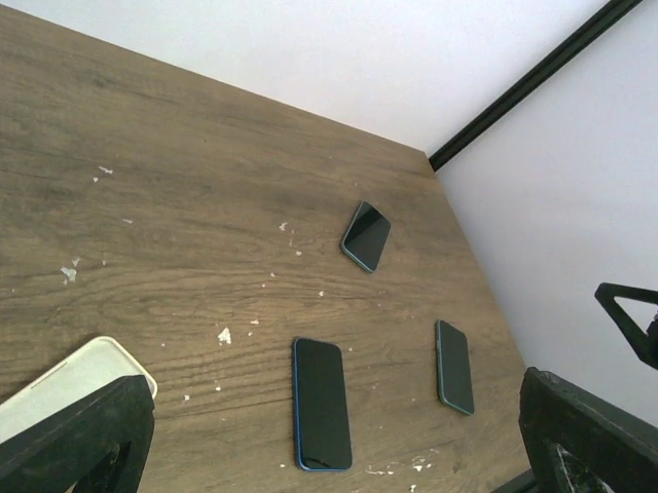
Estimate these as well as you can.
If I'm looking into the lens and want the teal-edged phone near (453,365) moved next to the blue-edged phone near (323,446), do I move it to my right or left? right
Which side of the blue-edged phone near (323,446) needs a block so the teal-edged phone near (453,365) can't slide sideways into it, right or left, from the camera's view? right
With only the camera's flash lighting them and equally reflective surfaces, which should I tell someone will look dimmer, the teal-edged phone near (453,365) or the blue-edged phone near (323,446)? the teal-edged phone
